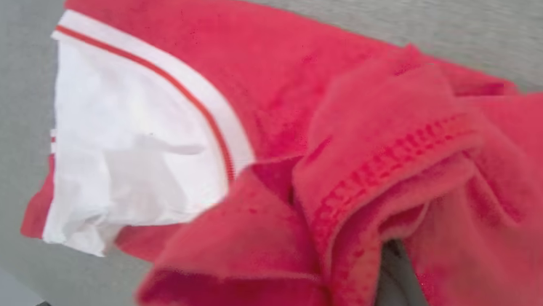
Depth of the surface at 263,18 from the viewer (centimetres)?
Somewhere near 20.3 cm.
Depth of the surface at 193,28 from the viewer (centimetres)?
Somewhere near 20.9 cm.
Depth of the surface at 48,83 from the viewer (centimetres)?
Somewhere near 29.4 cm.
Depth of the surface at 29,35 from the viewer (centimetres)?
Somewhere near 31.0 cm.
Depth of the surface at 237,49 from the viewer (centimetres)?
Somewhere near 20.1 cm.
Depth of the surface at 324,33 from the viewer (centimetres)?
Somewhere near 19.0 cm.
